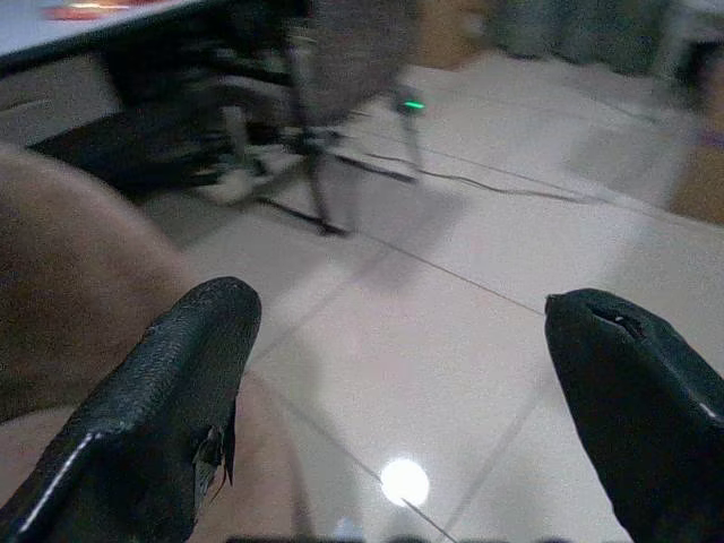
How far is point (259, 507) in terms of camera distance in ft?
1.58

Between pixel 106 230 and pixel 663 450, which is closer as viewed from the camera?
pixel 663 450

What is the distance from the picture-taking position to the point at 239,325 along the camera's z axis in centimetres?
8.8

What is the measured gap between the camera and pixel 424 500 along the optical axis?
821mm

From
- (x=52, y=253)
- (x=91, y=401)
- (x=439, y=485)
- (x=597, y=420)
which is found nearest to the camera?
(x=91, y=401)

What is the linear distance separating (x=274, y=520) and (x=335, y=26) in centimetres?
95.5

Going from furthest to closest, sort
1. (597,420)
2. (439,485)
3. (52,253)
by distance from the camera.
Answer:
(439,485)
(52,253)
(597,420)

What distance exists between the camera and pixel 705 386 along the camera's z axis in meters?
0.06

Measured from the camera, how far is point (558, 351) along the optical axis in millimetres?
96

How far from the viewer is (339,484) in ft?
2.80

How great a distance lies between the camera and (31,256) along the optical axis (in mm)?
466

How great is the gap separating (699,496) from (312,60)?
112.1 centimetres

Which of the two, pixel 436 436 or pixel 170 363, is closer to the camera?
pixel 170 363

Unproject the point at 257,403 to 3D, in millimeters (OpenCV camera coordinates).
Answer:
(-140, 170, 598)

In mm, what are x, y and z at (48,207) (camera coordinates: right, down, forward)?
(-328, -67, 475)

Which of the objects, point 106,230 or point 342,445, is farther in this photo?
point 342,445

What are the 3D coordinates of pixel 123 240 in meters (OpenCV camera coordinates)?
(-0.255, -0.033, 0.486)

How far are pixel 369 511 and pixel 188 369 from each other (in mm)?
854

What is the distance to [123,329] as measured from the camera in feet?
1.60

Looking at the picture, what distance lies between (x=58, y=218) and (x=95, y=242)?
0.04m

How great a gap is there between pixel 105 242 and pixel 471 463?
71.9cm

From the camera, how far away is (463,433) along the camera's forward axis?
2.966ft

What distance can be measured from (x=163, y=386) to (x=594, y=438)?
7.4 centimetres
